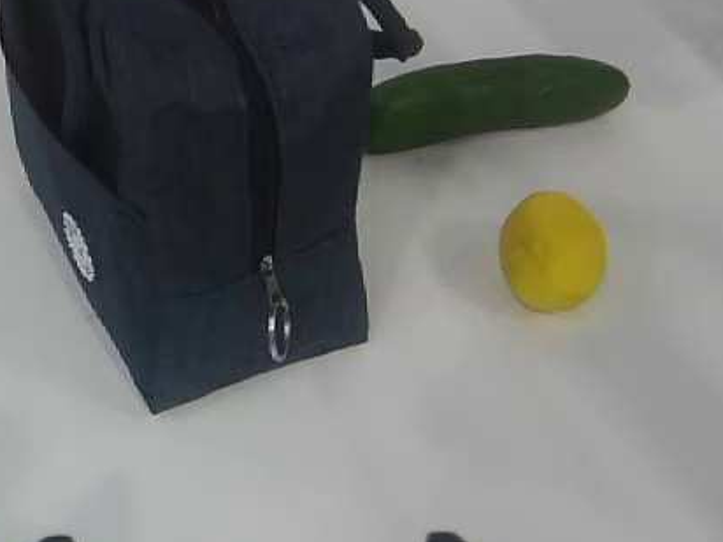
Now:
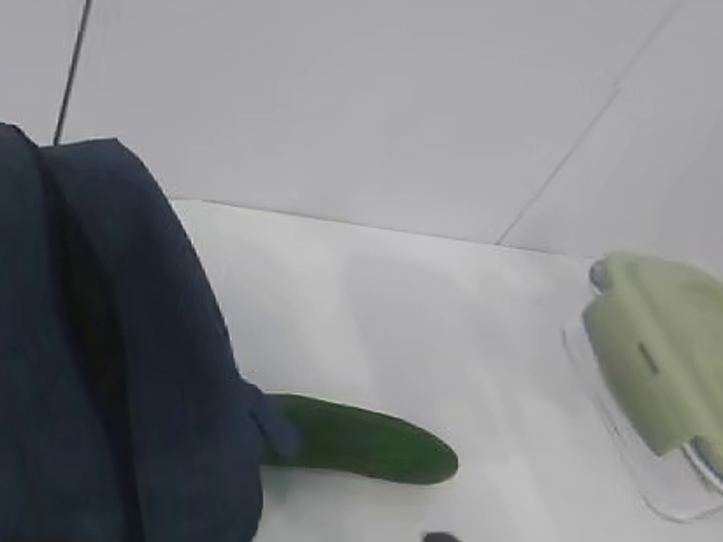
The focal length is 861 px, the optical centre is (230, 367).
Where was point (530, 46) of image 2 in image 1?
out of view
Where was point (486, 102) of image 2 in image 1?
out of view
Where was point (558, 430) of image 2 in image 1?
out of view
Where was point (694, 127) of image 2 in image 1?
out of view
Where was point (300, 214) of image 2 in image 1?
out of view
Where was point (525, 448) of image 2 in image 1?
[705, 54]
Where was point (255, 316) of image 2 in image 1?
hidden
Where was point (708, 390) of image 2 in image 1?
out of view
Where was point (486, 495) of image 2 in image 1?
[672, 105]
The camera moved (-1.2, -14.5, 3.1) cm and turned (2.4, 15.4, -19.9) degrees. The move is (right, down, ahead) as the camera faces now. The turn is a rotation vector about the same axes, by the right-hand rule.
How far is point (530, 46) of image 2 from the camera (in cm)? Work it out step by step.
Match in image 1: out of view, so can't triangulate
Depth by eye ≈ 61.0 cm
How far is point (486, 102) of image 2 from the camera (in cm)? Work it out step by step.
Match in image 1: out of view, so can't triangulate
Depth by eye ≈ 64.3 cm
